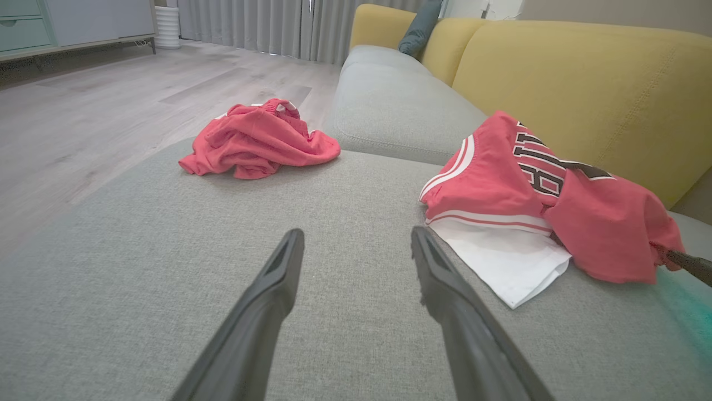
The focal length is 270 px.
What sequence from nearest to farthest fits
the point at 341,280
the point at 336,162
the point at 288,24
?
the point at 341,280, the point at 336,162, the point at 288,24

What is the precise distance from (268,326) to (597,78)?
33.60 inches

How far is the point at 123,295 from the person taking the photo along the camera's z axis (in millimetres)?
189

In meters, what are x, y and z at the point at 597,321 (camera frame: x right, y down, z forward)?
(0.209, 0.094, 0.226)

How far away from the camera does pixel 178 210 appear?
0.266 meters

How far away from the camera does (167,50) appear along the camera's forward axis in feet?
8.379

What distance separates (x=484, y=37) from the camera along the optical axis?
1219 millimetres

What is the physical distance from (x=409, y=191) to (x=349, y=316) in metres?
0.199

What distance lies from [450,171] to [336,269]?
0.180m

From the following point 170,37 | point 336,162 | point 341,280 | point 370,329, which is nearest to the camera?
point 370,329

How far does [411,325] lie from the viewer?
7.94 inches

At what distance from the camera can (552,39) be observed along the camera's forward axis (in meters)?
0.791

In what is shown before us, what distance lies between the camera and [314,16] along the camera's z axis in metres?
3.149

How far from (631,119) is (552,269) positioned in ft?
1.751

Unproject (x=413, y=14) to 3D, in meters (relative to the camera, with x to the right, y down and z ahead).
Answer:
(0.510, -1.753, 2.356)

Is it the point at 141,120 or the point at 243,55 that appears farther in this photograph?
the point at 243,55

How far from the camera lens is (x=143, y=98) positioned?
1475mm

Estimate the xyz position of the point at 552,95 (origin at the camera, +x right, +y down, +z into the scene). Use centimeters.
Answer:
(54.3, -32.3, 73.1)

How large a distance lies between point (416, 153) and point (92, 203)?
1.826 feet

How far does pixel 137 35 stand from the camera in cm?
213.6

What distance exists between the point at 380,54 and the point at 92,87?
176.6 centimetres

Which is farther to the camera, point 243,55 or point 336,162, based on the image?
point 243,55

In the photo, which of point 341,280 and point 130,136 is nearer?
point 341,280
